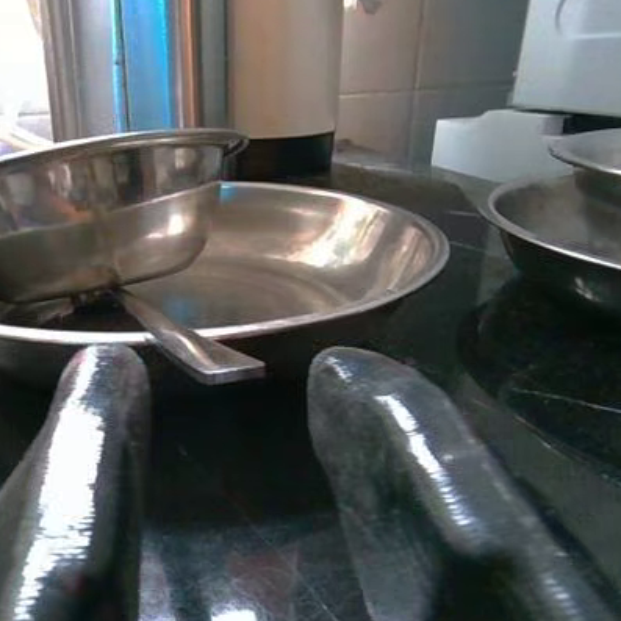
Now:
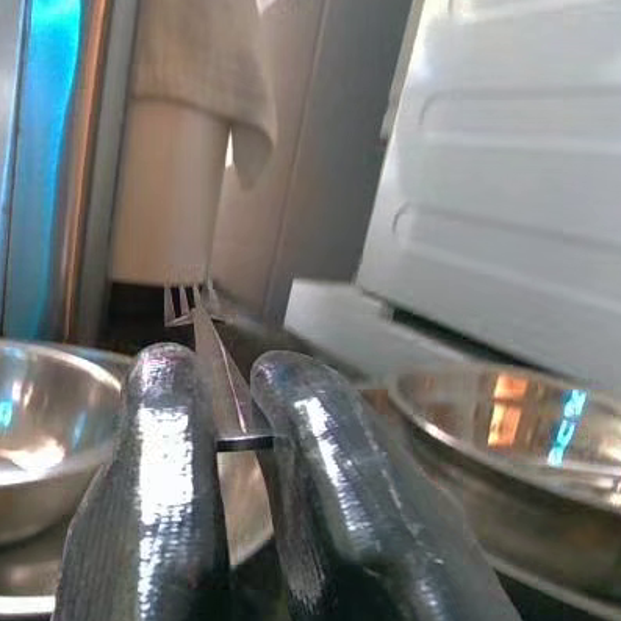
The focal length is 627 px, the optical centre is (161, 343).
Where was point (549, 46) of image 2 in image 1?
out of view
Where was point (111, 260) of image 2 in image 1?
[233, 105]
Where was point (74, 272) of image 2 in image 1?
[196, 121]
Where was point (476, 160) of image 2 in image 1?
out of view
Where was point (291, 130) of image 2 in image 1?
out of view
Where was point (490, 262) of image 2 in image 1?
out of view
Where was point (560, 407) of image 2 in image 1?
out of view
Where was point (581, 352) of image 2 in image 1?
out of view
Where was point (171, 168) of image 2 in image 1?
[284, 5]
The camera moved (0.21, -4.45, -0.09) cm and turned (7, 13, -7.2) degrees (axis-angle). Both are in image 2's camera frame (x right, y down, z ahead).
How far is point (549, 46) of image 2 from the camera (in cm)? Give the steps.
In image 1: out of view, so can't triangulate
Depth ≈ 39.7 cm
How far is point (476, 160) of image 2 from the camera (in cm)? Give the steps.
In image 1: out of view, so can't triangulate
Depth ≈ 44.6 cm
